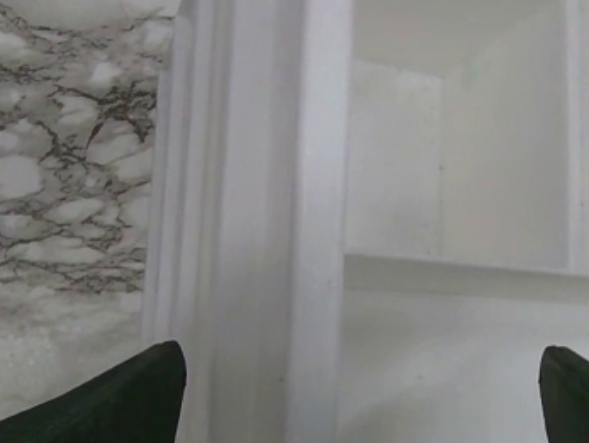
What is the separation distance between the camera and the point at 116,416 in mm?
115

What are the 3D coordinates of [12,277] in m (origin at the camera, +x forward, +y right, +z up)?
(0.339, -0.134, -0.028)

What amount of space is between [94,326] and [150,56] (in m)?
0.146

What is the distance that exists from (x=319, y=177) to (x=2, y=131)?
282 mm

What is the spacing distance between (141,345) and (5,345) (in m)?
0.061

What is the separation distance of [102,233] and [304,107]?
0.864 ft

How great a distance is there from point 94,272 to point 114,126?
0.077 m

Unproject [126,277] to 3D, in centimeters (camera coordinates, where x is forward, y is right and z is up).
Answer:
(35.4, -8.5, -2.9)

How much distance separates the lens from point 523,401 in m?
0.189

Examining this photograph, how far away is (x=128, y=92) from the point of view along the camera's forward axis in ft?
1.215

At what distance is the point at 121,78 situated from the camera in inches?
14.60

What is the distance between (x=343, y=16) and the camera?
0.380ft

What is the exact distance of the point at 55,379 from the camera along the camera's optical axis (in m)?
0.336

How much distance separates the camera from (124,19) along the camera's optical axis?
0.377 metres

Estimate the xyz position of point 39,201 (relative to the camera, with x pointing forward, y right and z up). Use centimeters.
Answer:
(34.9, -12.4, 0.9)

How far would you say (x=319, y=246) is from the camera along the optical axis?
10.7 cm

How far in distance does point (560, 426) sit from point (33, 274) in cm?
28.2

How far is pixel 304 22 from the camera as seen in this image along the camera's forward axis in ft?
0.372
